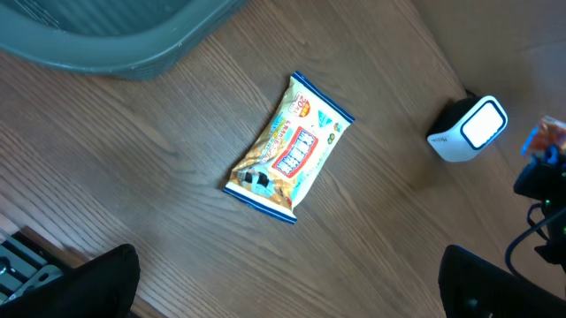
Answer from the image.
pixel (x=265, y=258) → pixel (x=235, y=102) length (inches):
10.2
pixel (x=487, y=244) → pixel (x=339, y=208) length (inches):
17.4
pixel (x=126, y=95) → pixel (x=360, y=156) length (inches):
15.8
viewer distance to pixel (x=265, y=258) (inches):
18.9
